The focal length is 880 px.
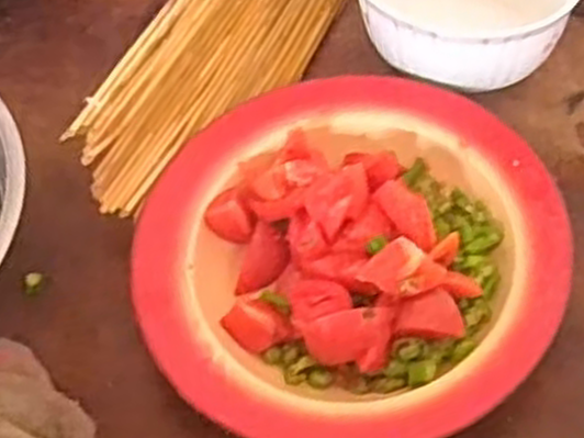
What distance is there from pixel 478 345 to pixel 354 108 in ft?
0.55

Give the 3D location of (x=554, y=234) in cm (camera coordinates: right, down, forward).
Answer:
(14.6, 0.9, 47.5)

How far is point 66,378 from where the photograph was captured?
0.49 metres

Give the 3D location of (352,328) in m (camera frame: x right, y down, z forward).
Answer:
(0.033, 0.055, 0.456)

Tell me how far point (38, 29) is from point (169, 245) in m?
0.24

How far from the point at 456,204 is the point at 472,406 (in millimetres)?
128

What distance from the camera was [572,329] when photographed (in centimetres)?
47.7

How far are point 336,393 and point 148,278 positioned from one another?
0.11 metres

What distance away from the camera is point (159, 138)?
52.7 centimetres

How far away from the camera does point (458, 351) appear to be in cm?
46.1

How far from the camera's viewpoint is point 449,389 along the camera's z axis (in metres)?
0.45

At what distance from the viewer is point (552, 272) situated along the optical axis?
1.519ft

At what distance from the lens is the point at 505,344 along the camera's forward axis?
45.0 cm

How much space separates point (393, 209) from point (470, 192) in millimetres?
62

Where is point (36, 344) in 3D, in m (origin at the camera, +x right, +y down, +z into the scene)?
(-0.131, 0.064, 0.507)

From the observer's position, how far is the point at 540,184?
0.50 metres

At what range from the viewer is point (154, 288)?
48.2 centimetres
